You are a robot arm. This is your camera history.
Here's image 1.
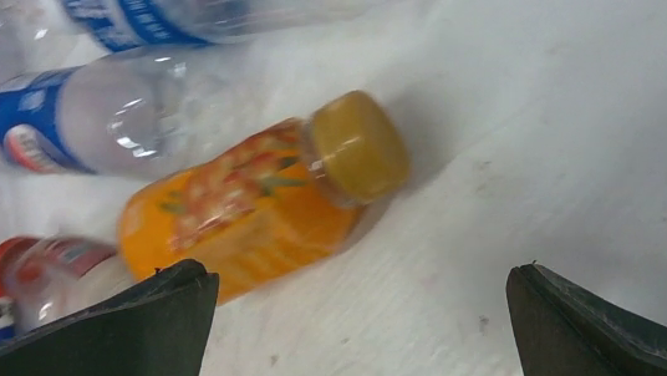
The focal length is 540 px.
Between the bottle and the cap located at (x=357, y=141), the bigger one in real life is the bottle.
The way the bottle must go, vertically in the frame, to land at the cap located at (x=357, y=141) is up.
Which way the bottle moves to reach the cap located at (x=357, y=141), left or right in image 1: right.
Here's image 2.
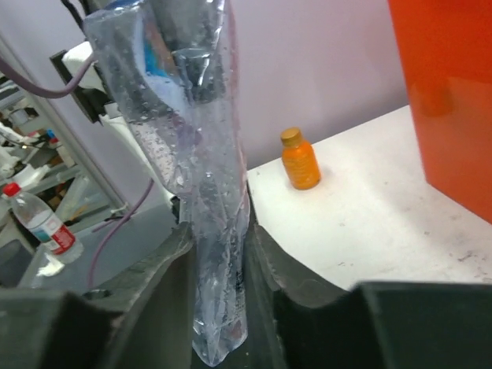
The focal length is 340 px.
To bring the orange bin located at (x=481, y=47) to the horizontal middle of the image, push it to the left.
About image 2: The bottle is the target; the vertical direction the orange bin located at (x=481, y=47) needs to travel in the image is down.
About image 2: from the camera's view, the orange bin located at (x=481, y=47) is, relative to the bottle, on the right.
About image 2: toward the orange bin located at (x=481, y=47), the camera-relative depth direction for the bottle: closer
